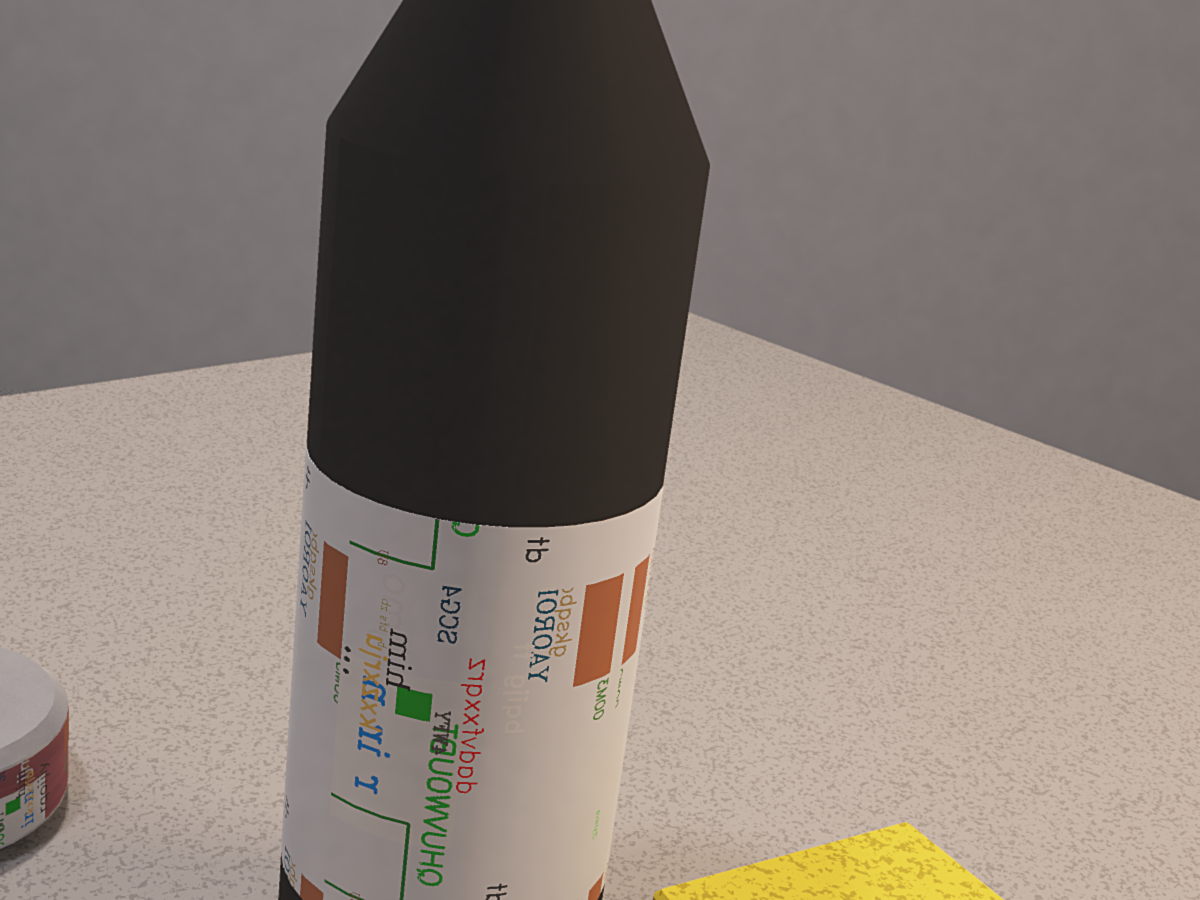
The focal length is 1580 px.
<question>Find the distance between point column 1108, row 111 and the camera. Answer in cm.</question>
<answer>Roughly 285 cm.</answer>
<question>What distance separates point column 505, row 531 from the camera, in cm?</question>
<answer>Roughly 35 cm.</answer>
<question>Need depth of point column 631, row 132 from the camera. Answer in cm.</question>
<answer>Roughly 33 cm.</answer>
